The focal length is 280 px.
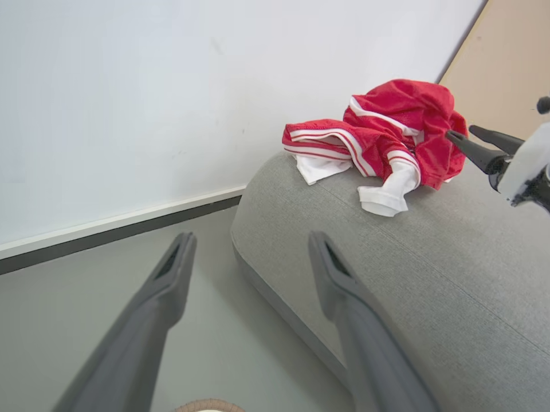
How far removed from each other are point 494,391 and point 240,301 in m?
0.438

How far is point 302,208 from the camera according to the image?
1.518 feet

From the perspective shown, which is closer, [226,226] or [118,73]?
[118,73]

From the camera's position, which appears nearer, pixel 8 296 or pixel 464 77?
pixel 8 296

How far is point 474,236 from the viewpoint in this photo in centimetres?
42.4

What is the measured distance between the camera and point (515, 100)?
3.854 ft

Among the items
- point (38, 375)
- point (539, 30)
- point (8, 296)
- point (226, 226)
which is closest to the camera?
point (38, 375)

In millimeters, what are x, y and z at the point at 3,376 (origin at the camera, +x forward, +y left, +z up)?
(347, 401, -253)

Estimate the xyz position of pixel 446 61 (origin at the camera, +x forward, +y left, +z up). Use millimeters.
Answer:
(1336, -767, 649)

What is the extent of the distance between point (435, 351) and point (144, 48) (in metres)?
0.615

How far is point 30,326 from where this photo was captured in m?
0.413

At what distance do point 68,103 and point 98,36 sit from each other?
0.110 metres

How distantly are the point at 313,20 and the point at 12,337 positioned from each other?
2.886 ft

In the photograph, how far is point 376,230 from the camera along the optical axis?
415mm

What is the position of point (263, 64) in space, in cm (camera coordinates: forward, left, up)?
(65.3, 2.7, 32.4)

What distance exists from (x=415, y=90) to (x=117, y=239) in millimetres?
650

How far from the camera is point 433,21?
110.5 centimetres

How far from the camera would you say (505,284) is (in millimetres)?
372

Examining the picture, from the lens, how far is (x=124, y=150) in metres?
0.520

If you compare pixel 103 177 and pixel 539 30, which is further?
pixel 539 30

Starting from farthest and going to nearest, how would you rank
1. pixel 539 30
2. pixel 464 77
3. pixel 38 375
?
pixel 464 77 → pixel 539 30 → pixel 38 375

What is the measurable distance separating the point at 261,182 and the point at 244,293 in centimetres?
27.3

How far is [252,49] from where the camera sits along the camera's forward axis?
1.991 ft
